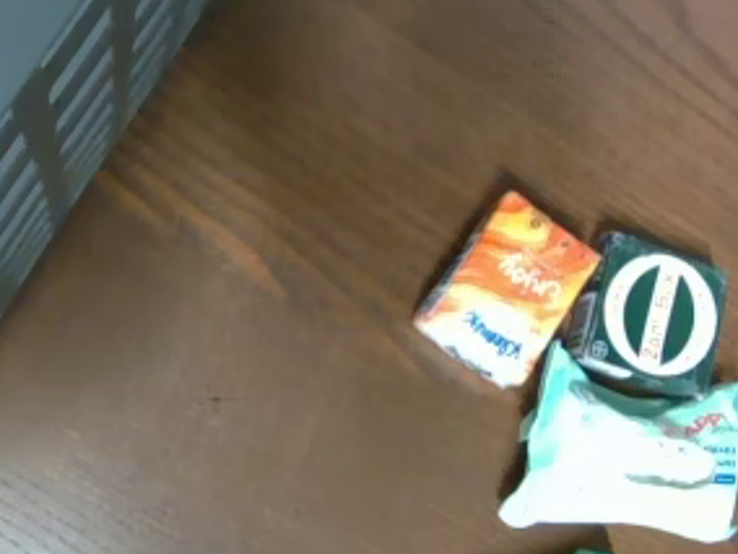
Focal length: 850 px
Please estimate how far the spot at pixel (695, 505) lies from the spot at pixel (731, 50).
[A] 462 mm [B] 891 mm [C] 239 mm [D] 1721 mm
C
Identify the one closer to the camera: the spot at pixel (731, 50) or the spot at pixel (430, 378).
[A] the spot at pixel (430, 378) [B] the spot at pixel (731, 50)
A
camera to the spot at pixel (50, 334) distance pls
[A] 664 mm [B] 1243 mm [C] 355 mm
C
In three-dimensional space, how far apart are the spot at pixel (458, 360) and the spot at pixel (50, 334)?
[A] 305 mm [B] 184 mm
B
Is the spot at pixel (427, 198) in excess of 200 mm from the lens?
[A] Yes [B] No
A
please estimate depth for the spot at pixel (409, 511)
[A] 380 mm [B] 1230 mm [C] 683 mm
A
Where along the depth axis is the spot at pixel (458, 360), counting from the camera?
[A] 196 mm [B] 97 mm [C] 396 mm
C
